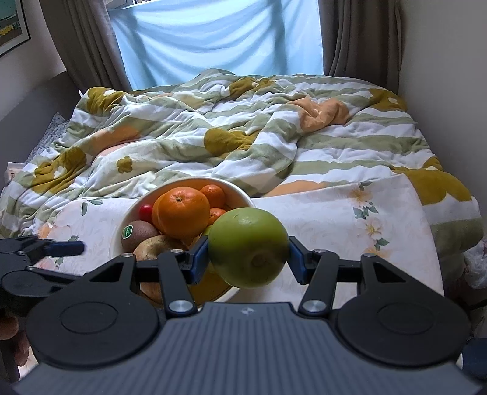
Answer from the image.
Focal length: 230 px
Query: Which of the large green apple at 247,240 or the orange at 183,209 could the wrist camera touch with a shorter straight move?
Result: the large green apple
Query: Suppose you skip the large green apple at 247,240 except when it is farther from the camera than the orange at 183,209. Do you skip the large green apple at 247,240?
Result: yes
